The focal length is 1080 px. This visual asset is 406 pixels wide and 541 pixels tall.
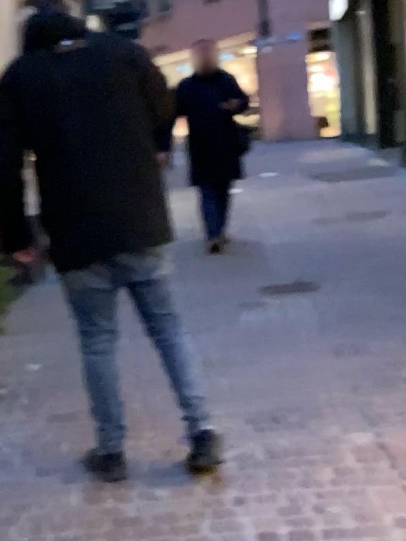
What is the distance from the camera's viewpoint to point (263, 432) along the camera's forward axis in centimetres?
419

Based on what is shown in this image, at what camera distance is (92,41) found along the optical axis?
3611 millimetres

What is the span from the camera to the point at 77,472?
3.86m

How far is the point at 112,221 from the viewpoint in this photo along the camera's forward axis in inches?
139

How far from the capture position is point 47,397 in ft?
16.0

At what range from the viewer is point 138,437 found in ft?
13.9

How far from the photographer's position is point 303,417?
4337mm

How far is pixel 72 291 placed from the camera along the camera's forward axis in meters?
3.72

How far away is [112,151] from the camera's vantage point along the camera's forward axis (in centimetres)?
353
